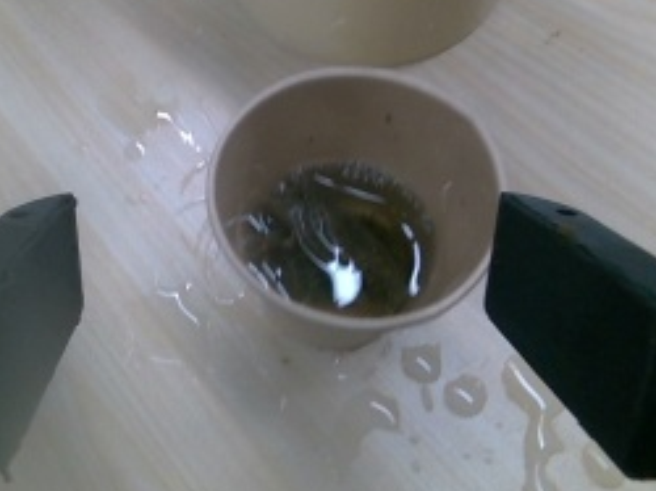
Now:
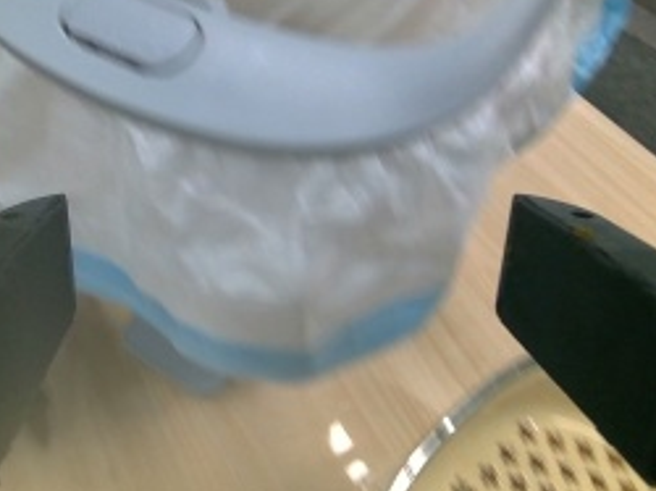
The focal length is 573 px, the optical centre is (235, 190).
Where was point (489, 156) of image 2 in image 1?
out of view
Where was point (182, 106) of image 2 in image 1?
out of view
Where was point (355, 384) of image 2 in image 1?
out of view
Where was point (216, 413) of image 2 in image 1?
out of view
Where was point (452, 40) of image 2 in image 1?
out of view
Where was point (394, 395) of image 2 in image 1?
out of view
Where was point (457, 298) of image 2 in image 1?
out of view
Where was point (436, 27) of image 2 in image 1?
out of view
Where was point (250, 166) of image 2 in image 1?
out of view
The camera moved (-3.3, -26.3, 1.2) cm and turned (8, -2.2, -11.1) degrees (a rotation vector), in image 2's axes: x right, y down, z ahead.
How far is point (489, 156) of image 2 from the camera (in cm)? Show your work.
In image 1: out of view, so can't triangulate
Depth by eye ≈ 15.3 cm
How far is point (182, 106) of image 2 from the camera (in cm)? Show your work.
In image 1: out of view, so can't triangulate
Depth by eye ≈ 14.2 cm
